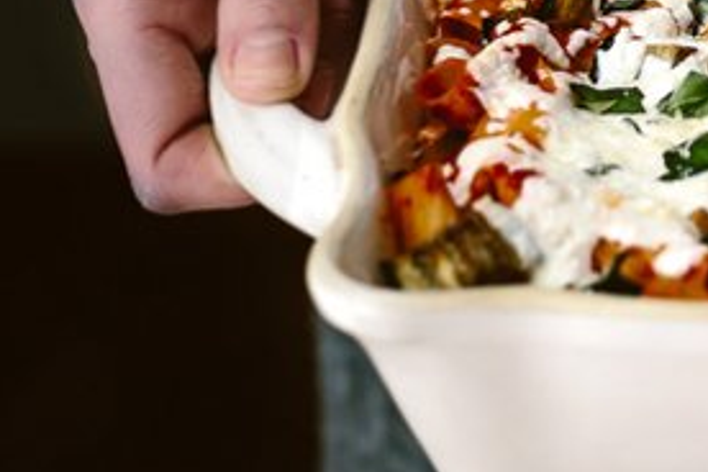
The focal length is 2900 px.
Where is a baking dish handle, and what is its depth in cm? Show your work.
Pixel: (278, 155)
Edge pixels: (209, 73), (334, 214)
Size in the image = sqrt((334 - 209)^2 + (214 - 73)^2) = 188 px
Real size ≈ 4.2 cm
Depth = focal length * real size / size in the image = 2900 * 4.2 / 188 = 64.8 cm
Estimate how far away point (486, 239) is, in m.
0.597
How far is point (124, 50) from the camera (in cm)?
67.9
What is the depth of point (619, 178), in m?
0.624
